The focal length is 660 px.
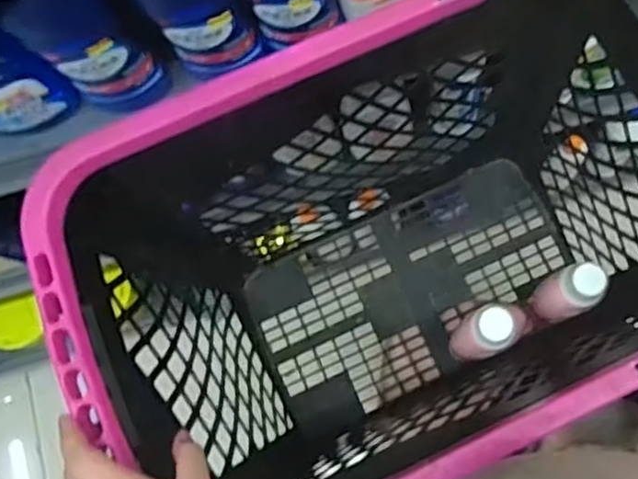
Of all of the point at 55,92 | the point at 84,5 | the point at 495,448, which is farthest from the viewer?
the point at 55,92

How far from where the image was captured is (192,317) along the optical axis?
780 mm

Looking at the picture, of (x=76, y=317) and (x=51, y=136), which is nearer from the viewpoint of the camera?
(x=76, y=317)

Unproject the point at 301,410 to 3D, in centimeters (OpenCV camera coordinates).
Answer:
(-2.0, 23.5, 94.2)

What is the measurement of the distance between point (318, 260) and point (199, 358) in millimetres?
284

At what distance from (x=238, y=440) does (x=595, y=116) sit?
51.7cm

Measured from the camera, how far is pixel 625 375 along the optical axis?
0.48 m

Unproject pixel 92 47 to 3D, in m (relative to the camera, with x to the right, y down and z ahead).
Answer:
(-0.186, -0.162, 0.590)

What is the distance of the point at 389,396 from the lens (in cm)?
94.2

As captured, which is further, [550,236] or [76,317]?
[550,236]

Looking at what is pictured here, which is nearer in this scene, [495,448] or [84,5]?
[495,448]

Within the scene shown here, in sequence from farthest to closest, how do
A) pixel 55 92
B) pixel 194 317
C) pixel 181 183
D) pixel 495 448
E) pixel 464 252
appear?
pixel 464 252, pixel 181 183, pixel 194 317, pixel 55 92, pixel 495 448

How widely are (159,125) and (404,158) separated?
0.34 metres

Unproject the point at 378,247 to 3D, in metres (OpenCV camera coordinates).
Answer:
(0.090, 0.012, 0.977)

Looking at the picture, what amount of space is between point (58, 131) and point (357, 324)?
1.529ft

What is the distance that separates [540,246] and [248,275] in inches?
16.87

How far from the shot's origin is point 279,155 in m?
0.77

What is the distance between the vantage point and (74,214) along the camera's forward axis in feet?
2.00

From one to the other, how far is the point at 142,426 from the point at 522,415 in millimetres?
310

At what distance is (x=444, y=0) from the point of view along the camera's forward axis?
56.2 centimetres

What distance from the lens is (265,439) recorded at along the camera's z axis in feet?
2.64

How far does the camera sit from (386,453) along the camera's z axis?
635 mm

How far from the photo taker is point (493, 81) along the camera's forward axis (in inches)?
30.05
